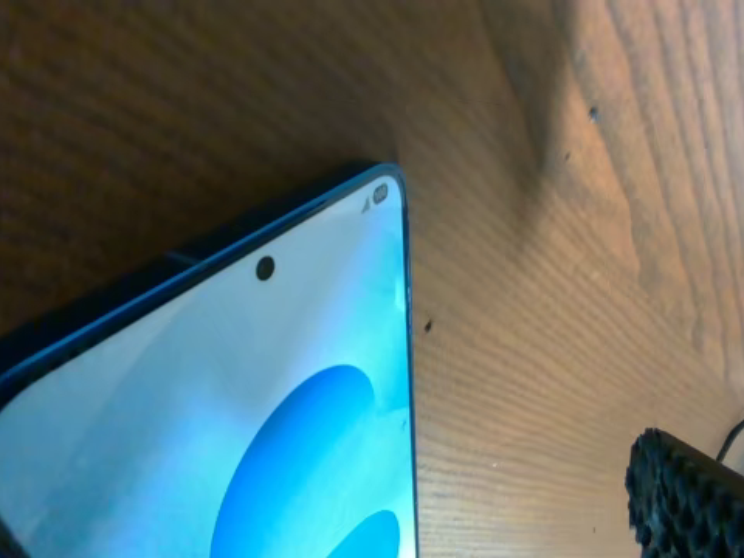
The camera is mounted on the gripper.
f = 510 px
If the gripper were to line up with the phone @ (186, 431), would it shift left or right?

left

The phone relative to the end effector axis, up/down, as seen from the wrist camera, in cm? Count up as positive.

1.3

